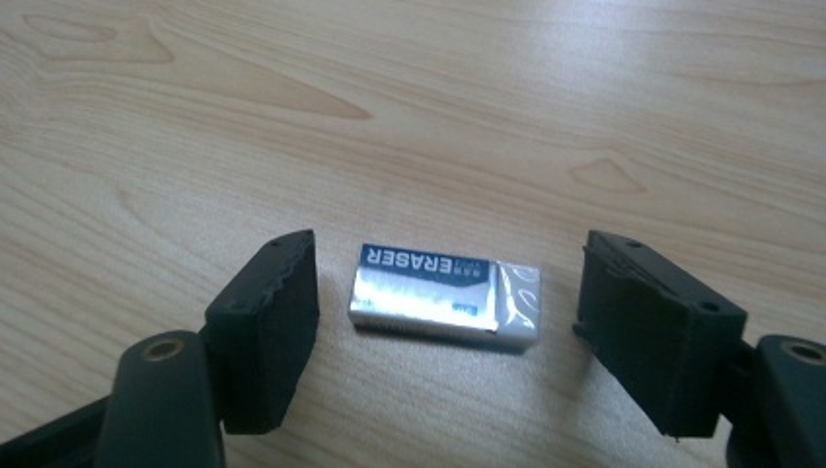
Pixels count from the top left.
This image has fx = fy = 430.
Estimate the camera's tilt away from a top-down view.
25°.

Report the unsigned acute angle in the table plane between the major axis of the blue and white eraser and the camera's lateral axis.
8°.

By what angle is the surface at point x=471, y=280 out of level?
9°.

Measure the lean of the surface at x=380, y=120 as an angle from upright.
90°.

